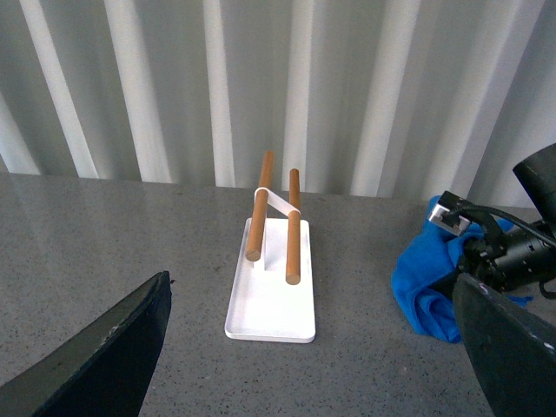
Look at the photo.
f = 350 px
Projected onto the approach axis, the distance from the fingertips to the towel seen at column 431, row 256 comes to 0.265 meters.
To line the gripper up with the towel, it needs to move 0.181 meters to the right.
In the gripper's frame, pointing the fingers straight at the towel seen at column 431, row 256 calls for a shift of 0.181 meters to the right and 0.190 meters down.
